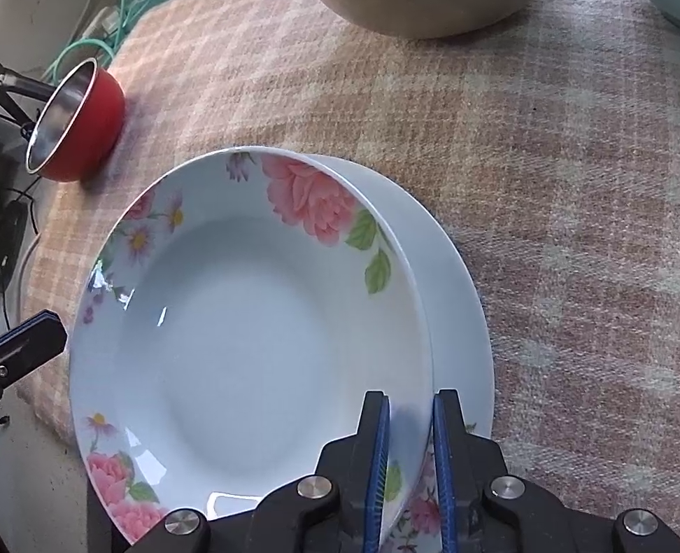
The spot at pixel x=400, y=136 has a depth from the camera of 20 cm.
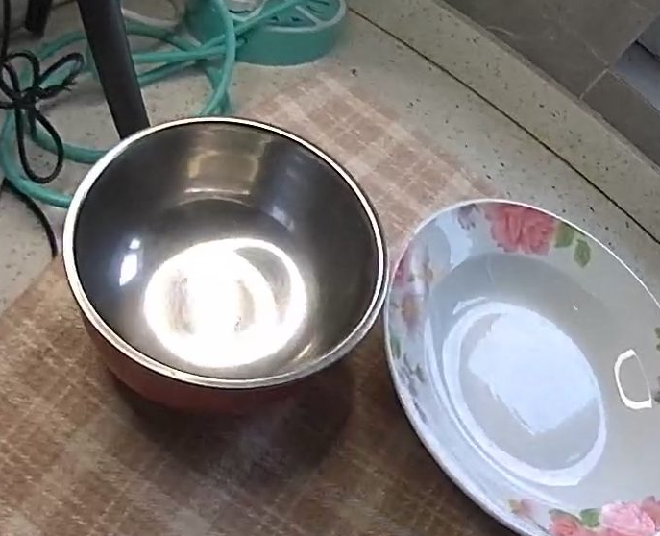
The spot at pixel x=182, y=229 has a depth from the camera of 23 cm.
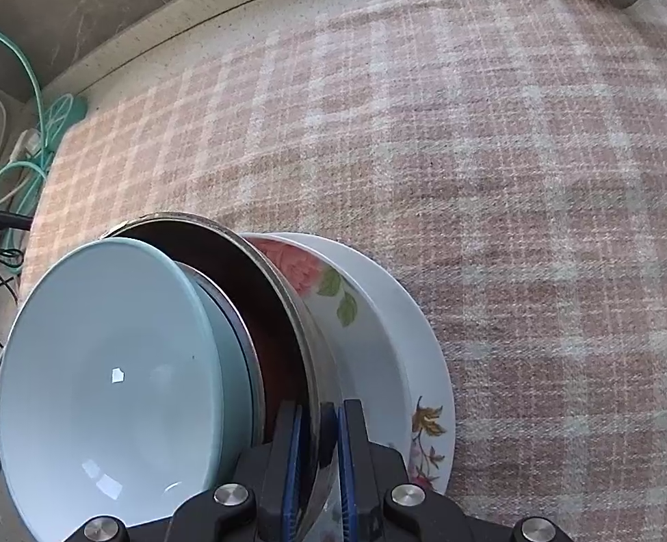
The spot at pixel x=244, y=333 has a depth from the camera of 12 cm.
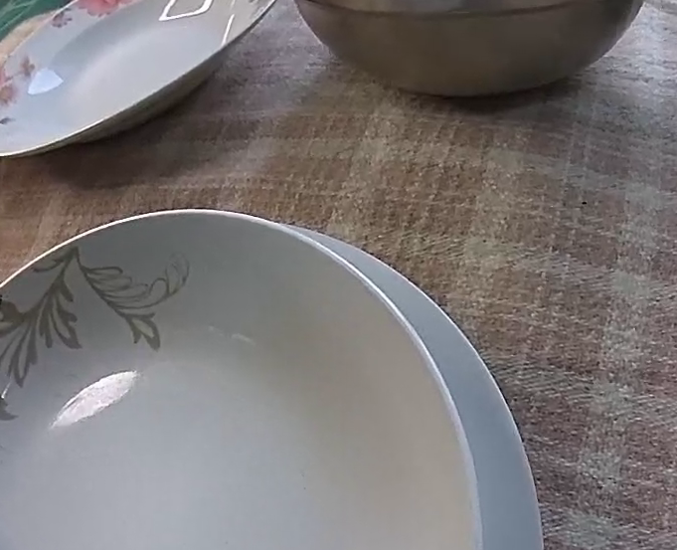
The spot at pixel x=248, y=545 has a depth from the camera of 14 cm.
